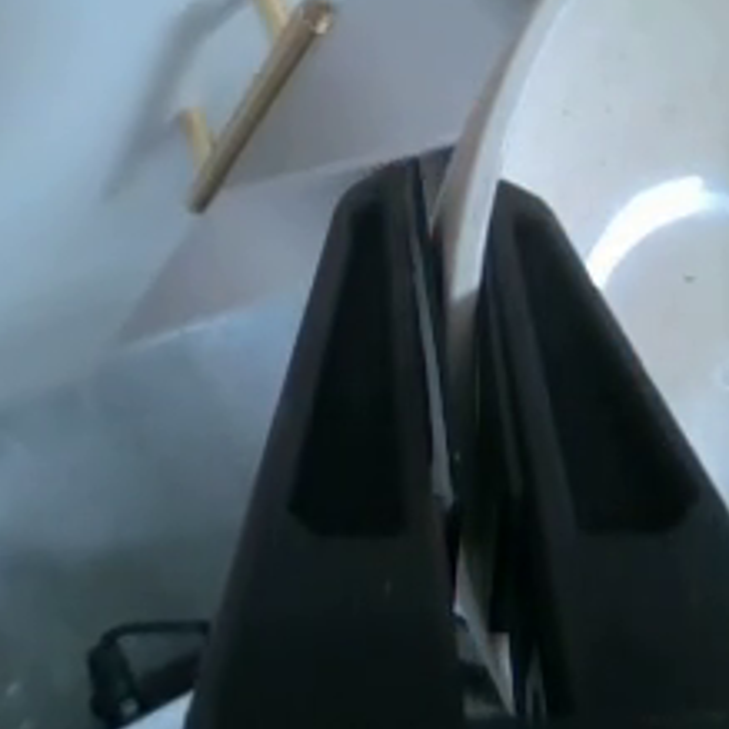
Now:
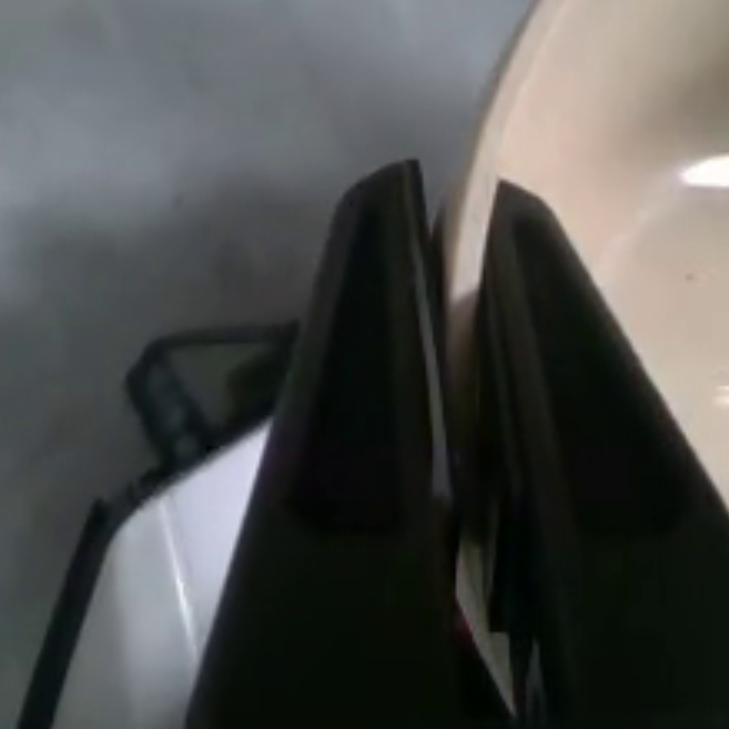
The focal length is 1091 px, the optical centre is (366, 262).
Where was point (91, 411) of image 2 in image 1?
[24, 702]
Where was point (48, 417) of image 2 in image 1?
out of view
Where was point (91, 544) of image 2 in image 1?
out of view
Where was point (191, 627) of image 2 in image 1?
out of view
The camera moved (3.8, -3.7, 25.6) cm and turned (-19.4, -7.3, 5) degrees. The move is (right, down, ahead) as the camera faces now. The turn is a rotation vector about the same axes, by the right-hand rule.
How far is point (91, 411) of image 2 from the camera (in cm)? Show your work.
Same point in image 1: (24, 702)
Lens distortion: small
Without the rotation = (24, 702) rotated by (19.4, 7.3, -5) degrees = (212, 324)
Shift in x = 212 - 91 = 121 px
Pixels from centre = 212 - 366 = -154 px
Depth = (focal length * move right - pixels from centre * move ahead) / shift = (1091 * 3.8 - (-154) * 25.6) / 121 = (4145.8 - (-3942.4)) / 121 = 8088.2 / 121 = 66.8 cm
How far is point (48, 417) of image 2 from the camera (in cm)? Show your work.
Same point in image 1: out of view, so can't triangulate
Depth by eye ~ 67.3 cm
